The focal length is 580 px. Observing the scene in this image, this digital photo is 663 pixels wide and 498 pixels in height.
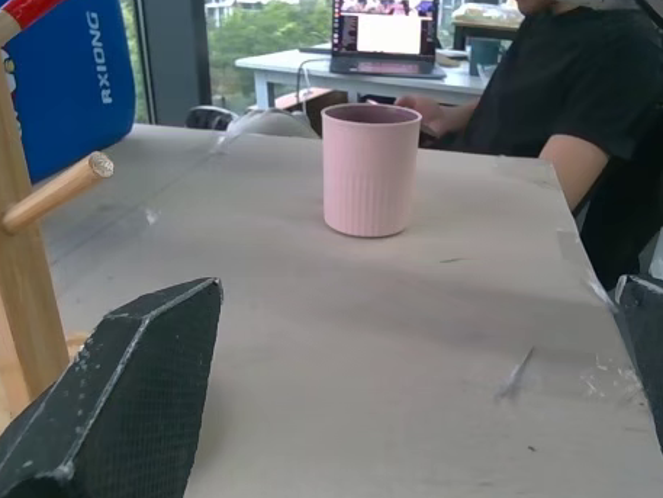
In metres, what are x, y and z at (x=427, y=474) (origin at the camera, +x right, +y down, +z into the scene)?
(0.041, 0.097, 0.241)

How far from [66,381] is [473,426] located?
0.769 ft

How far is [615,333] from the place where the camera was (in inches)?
13.36

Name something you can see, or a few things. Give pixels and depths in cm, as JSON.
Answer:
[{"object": "laptop", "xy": [388, 26], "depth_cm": 155.0}]

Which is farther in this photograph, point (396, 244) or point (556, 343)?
point (396, 244)

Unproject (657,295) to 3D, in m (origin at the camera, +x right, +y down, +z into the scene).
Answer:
(0.052, 0.007, 0.088)

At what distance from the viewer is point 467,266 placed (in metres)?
0.41

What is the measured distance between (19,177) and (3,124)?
1.9 centimetres

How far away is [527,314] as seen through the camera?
1.169 feet

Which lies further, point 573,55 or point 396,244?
point 573,55

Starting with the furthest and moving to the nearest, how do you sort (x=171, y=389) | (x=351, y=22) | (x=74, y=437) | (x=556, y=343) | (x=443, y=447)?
(x=351, y=22)
(x=556, y=343)
(x=443, y=447)
(x=171, y=389)
(x=74, y=437)

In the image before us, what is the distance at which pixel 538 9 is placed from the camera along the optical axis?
35.33 inches

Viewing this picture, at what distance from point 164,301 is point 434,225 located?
414 millimetres

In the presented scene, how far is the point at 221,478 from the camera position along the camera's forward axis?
0.778ft

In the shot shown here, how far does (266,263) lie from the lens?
0.41m

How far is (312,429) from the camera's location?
0.27 m

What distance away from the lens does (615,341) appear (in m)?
0.33

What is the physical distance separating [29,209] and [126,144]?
49.4 cm
